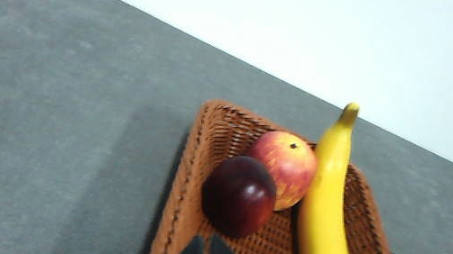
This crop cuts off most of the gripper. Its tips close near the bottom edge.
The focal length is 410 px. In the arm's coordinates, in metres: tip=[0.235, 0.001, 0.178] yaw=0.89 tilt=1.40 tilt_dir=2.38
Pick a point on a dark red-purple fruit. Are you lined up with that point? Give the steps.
Dark red-purple fruit: at (239, 191)
Where the gripper would land if lowered vertically: below the picture
Gap right in the picture ≈ 0.068 m
Gap up in the picture ≈ 0.172 m
Picture right, in the arm's axes = (cos(yaw), sin(yaw)) = (cos(0.89), sin(0.89)) = (0.629, 0.777)
Picture up, in the arm's axes = (-sin(yaw), cos(yaw)) = (-0.777, 0.629)
Move = gap right · picture right + gap up · picture up = 0.068 · (0.629, 0.777) + 0.172 · (-0.777, 0.629) = (-0.091, 0.161) m
New position = tip + move = (0.235, 0.001) + (-0.091, 0.161) = (0.144, 0.162) m
Length of the move = √((-0.091)² + 0.161²) = 0.185 m
Lined up (within 0.02 m)? 0.185 ≥ 0.02, so no
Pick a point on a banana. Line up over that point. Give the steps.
Banana: at (323, 252)
Where the gripper would land if lowered vertically: below the picture
Gap right in the picture ≈ 0.153 m
Gap up in the picture ≈ 0.156 m
Picture right, in the arm's axes = (cos(yaw), sin(yaw)) = (cos(0.89), sin(0.89)) = (0.629, 0.777)
Picture up, in the arm's axes = (-sin(yaw), cos(yaw)) = (-0.777, 0.629)
Move = gap right · picture right + gap up · picture up = 0.153 · (0.629, 0.777) + 0.156 · (-0.777, 0.629) = (-0.025, 0.217) m
New position = tip + move = (0.235, 0.001) + (-0.025, 0.217) = (0.210, 0.218) m
Length of the move = √((-0.025)² + 0.217²) = 0.218 m
Lined up to begin with (within 0.02 m)? 0.218 ≥ 0.02, so no
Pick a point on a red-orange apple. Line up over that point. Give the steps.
Red-orange apple: at (287, 157)
Where the gripper would land if lowered vertically: below the picture
Gap right in the picture ≈ 0.112 m
Gap up in the picture ≈ 0.224 m
Picture right, in the arm's axes = (cos(yaw), sin(yaw)) = (cos(0.89), sin(0.89)) = (0.629, 0.777)
Picture up, in the arm's axes = (-sin(yaw), cos(yaw)) = (-0.777, 0.629)
Move = gap right · picture right + gap up · picture up = 0.112 · (0.629, 0.777) + 0.224 · (-0.777, 0.629) = (-0.104, 0.228) m
New position = tip + move = (0.235, 0.001) + (-0.104, 0.228) = (0.131, 0.229) m
Length of the move = √((-0.104)² + 0.228²) = 0.251 m
Lined up to begin with (within 0.02 m)? 0.251 ≥ 0.02, so no
